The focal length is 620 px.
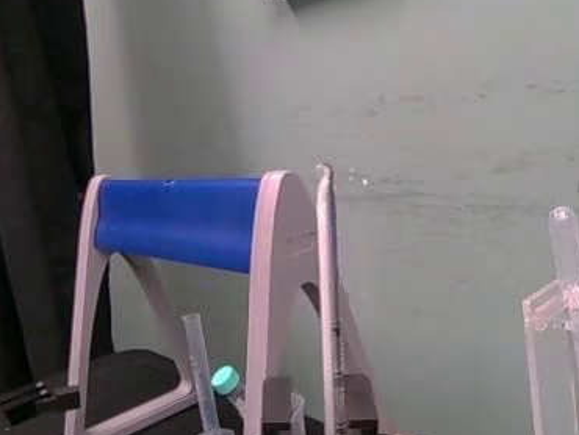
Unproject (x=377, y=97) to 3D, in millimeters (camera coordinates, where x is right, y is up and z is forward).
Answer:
(119, 162, 826)

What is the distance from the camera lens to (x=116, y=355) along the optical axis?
895mm

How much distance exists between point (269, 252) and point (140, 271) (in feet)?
0.968

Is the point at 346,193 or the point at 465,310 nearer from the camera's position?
the point at 465,310

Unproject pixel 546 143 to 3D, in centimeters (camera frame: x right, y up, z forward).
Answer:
(27.9, 8.1, 66.6)

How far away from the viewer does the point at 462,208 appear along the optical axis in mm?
768

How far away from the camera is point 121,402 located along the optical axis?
74.5 cm

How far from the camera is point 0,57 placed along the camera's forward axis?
3.074 feet

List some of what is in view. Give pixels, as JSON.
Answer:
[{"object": "thermometer", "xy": [326, 263]}]

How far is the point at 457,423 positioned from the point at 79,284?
53.6 cm

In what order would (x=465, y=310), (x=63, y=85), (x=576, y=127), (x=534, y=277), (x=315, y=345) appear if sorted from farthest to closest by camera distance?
(x=63, y=85) → (x=315, y=345) → (x=465, y=310) → (x=534, y=277) → (x=576, y=127)

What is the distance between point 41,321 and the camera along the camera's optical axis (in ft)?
3.261

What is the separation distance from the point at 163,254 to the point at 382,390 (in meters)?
0.538

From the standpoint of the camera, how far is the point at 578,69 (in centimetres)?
62.2

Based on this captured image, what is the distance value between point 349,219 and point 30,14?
24.40 inches

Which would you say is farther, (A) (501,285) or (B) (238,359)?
(B) (238,359)

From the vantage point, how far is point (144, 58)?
1.264 metres

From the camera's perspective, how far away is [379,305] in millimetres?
914
